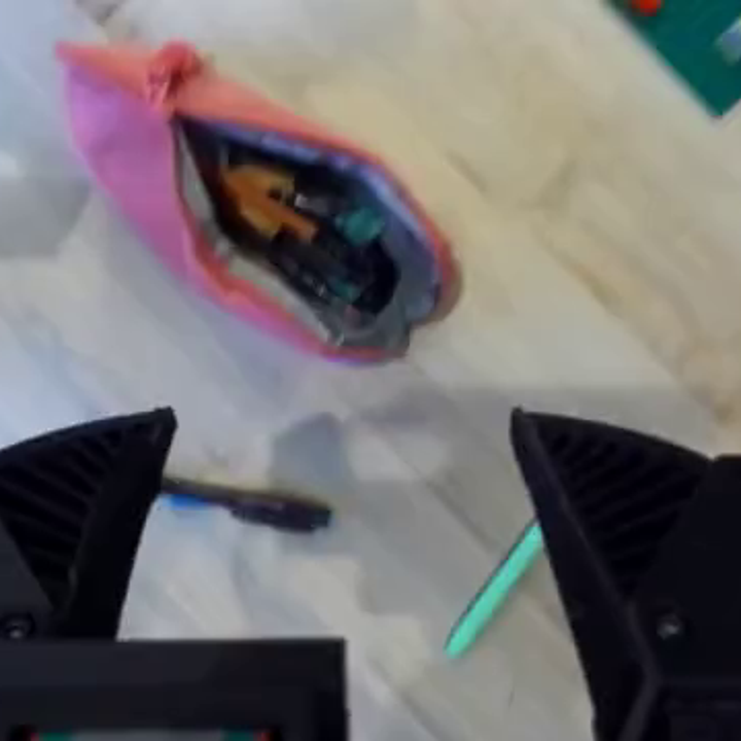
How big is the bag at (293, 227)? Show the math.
Real size ≈ 21.8 cm
Endpoints: (67, 95), (440, 314)
Size in pixels = √((440 - 67)² + (314 - 95)²) = 433 px
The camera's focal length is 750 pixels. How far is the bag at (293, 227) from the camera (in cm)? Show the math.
Distance = focal length · real size / size in pixels = 750 · 21.8 / 433 = 37.8 cm
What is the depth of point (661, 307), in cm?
39.9
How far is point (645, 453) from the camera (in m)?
0.158
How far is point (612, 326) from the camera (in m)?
0.401
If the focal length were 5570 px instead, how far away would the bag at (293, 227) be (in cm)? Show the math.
Distance = focal length · real size / size in pixels = 5570 · 21.8 / 433 = 280.4 cm
